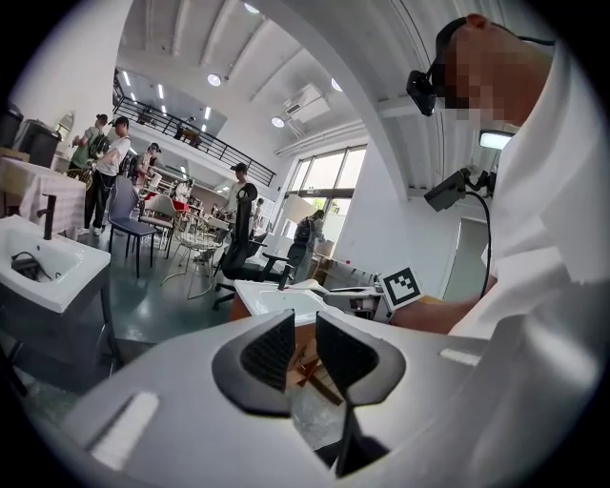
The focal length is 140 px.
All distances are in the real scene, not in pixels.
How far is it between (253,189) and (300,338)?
45.40 inches

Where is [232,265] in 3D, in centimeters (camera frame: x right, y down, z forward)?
(-59.5, 19.1, 110.2)

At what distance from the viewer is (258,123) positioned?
5.071 metres

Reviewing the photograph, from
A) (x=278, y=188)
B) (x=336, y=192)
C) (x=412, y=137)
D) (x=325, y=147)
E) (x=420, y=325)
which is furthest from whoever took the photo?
(x=278, y=188)

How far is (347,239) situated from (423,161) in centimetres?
219.4

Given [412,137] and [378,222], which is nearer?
[412,137]

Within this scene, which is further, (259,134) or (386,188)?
(259,134)

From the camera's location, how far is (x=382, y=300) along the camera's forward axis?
233 mm

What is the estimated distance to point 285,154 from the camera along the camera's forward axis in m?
6.189

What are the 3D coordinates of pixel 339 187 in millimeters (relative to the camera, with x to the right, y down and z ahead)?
(1111, -1742, 4316)

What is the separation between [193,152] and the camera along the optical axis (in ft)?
13.116

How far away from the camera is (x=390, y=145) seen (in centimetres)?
149.7

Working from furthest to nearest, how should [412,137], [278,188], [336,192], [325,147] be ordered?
[278,188] > [325,147] > [336,192] > [412,137]

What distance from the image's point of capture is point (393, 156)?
1.669m

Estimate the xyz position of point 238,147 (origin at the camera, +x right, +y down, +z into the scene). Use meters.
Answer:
(-2.765, -4.004, 5.105)

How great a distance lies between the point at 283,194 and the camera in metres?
5.979

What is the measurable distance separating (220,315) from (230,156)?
6252 mm

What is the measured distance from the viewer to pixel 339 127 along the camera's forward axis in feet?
12.786

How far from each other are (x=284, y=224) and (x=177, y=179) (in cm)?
589.3

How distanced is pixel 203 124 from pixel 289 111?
3604 millimetres

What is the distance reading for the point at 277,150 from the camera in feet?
19.948

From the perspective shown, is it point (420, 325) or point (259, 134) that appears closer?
point (420, 325)

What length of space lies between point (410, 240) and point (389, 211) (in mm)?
784
